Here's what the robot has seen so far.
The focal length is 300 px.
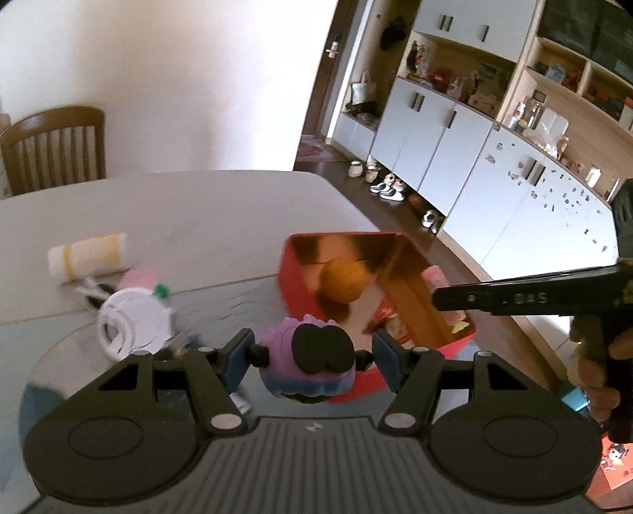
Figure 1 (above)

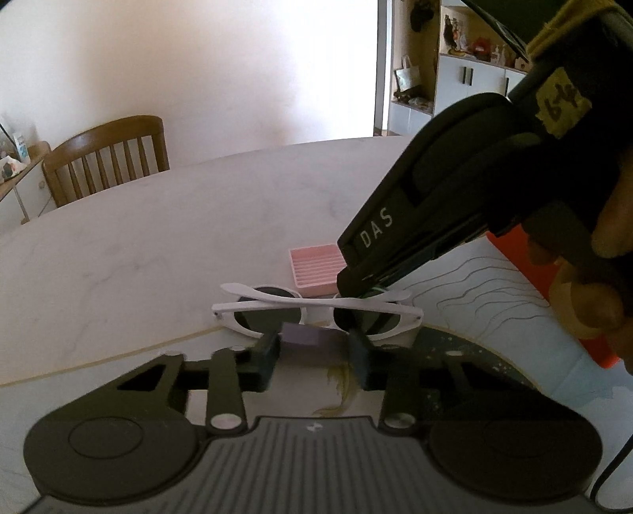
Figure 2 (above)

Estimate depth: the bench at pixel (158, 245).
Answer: Around 235 millimeters.
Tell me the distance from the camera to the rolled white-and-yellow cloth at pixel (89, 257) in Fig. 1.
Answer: I'd say 262 millimeters.
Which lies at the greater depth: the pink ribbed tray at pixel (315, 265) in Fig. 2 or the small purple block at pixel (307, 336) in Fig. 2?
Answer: The pink ribbed tray is further.
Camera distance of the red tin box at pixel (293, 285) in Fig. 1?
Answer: Roughly 314 millimeters.
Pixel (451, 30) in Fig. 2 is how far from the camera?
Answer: It's roughly 1656 millimeters from the lens.
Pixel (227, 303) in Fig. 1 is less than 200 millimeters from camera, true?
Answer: no
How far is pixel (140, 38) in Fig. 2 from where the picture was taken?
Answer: Roughly 601 millimeters from the viewpoint.
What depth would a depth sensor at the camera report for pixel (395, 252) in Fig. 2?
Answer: Somewhere near 106 millimeters.
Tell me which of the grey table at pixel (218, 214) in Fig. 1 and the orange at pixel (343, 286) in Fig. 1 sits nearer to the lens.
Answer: The orange is closer to the camera.
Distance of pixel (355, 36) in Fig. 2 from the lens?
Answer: Approximately 883 millimeters.
